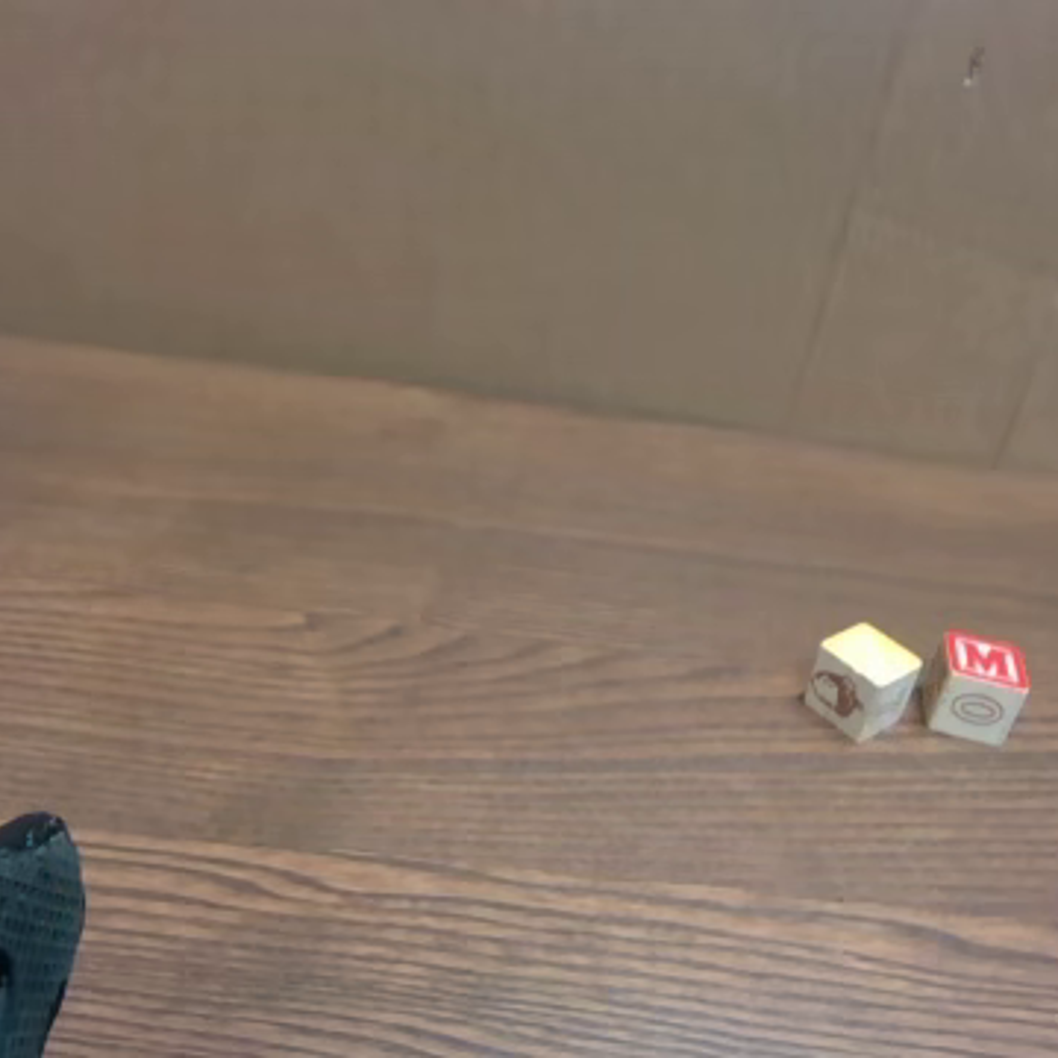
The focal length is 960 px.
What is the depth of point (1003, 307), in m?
0.589
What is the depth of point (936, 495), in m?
0.579
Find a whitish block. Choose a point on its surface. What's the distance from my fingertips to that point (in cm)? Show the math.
Where the fingertips would meet: at (555, 869), depth ≈ 9.5 cm
Whitish block: at (865, 674), depth ≈ 36.2 cm
Forward = object depth − fingertip depth = 36.2 − 9.5 = 26.7 cm
Right of the fingertips ≈ 11.5 cm
Down from the fingertips ≈ 2.1 cm
Distance = √(forward² + right² + down²) = √(26.7² + 11.5² + 2.1²) = 29.1 cm
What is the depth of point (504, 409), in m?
0.598
